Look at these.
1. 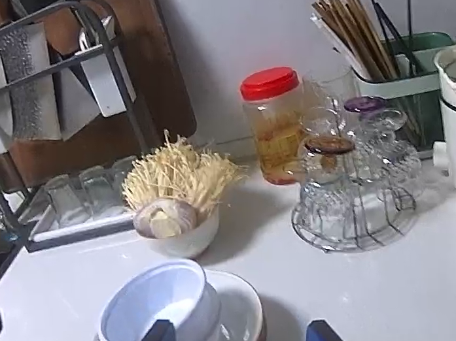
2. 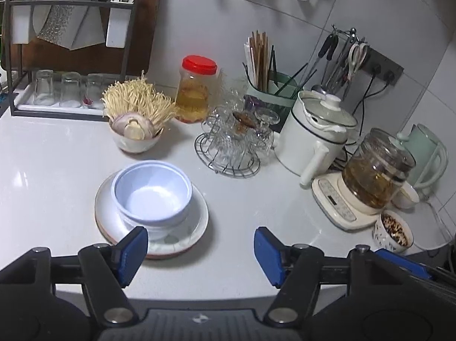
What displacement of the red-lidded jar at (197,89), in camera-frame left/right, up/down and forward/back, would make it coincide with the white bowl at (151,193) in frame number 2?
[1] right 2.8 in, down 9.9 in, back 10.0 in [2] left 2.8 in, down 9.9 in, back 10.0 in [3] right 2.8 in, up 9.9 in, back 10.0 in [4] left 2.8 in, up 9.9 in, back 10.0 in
2
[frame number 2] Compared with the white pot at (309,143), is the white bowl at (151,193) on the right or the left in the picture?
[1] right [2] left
2
